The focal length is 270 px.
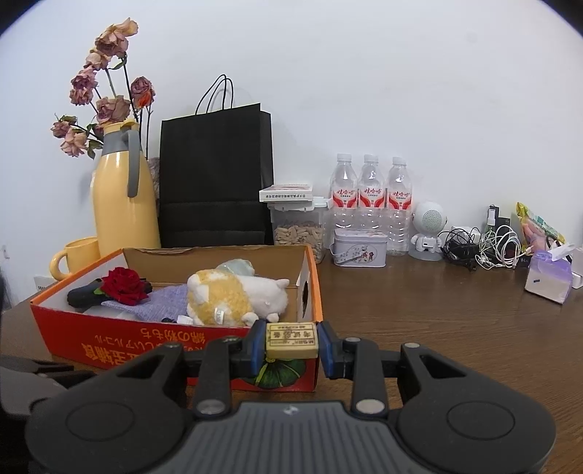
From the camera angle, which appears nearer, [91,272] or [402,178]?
[91,272]

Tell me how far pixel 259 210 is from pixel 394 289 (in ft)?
0.98

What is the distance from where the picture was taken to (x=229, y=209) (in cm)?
55.0

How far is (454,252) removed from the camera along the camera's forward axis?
0.56 metres

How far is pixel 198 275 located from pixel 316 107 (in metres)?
0.50

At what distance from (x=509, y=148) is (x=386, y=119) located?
37.4 cm

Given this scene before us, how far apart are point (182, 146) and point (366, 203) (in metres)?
0.43

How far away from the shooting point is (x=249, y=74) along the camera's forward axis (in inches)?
21.66

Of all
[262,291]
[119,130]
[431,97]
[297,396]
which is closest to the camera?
[297,396]

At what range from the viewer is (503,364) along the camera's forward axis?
0.22 m

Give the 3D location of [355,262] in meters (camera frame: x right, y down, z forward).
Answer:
(0.125, -0.001, 0.526)

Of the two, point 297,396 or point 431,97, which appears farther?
point 431,97

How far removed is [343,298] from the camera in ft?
1.31

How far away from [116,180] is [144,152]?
26.2 cm

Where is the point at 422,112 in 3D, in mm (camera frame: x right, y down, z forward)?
(318, -365, 529)

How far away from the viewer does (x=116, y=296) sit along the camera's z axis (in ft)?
0.85

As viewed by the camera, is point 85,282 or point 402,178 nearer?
point 85,282

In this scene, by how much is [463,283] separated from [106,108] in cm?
80.1

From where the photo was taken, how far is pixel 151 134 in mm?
621

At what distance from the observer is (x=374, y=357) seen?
83 millimetres

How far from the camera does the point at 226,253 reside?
41.0 cm

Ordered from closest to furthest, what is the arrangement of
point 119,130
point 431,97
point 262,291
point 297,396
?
1. point 297,396
2. point 262,291
3. point 119,130
4. point 431,97

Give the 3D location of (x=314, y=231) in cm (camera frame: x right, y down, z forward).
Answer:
(4.4, -6.1, 52.3)
